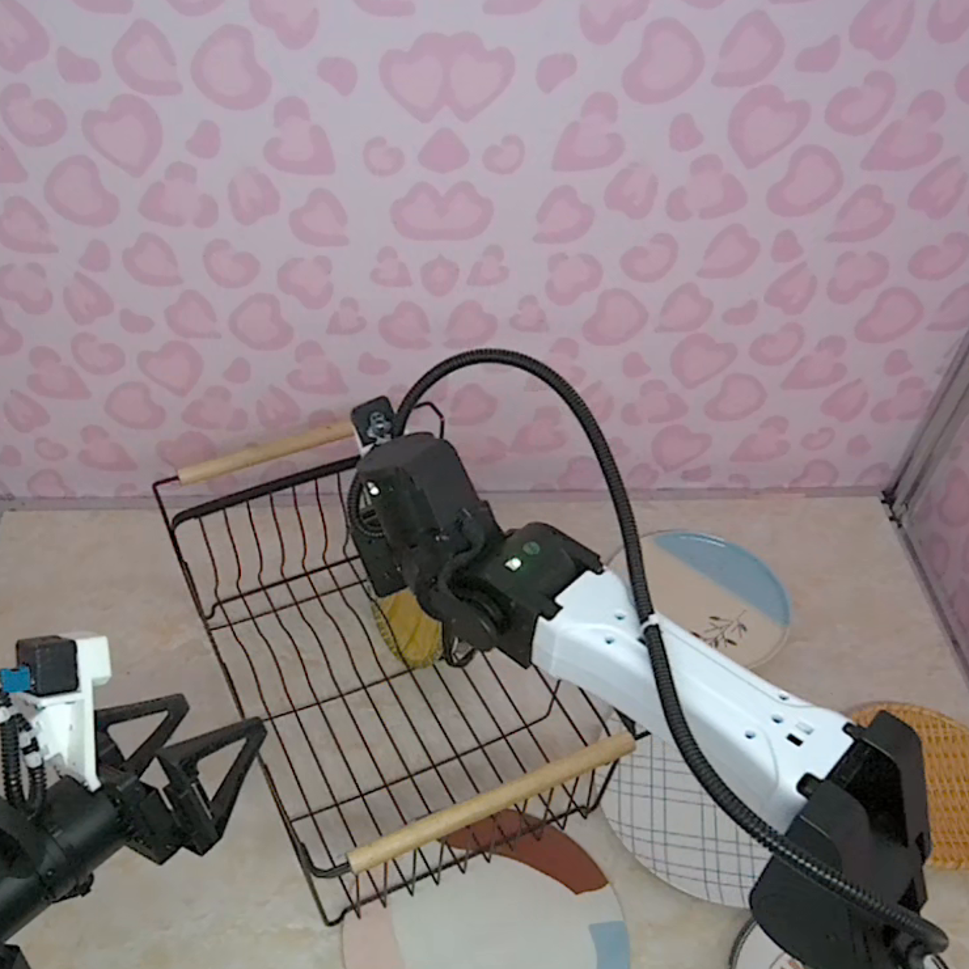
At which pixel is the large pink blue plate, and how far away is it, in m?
(494, 957), 0.874 m
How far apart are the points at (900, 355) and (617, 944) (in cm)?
73.2
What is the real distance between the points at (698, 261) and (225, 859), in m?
0.772
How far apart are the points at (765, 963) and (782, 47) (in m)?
0.809
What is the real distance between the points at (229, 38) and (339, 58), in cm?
9.8
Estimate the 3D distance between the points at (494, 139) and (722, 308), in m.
0.323
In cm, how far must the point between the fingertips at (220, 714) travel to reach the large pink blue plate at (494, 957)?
38.4
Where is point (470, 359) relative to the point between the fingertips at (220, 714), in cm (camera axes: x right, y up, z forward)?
17.1, 24.3, 1.0
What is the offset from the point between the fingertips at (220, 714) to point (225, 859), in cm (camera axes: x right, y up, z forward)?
-3.9, -17.3, 26.3
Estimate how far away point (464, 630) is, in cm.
62.3
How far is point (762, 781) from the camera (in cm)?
52.3
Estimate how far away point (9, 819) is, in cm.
53.9
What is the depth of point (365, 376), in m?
1.130
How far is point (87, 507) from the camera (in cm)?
123.3
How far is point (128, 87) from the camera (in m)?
0.890
